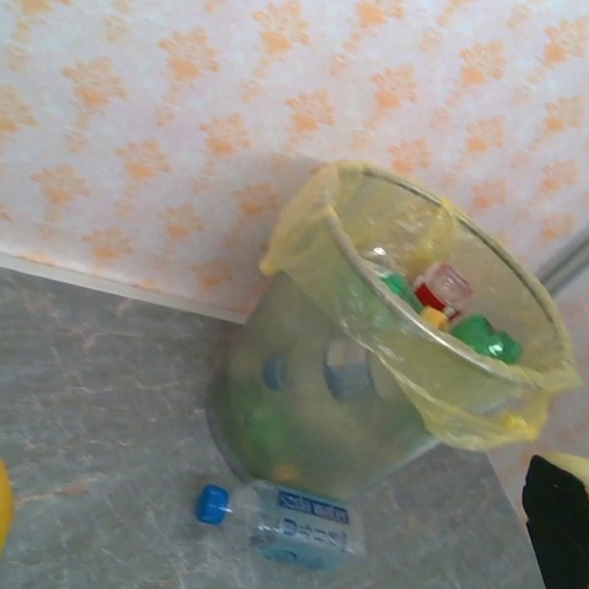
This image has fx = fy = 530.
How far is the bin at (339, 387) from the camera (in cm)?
46.1
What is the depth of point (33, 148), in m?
0.540
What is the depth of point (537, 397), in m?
0.420
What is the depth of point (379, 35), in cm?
52.1
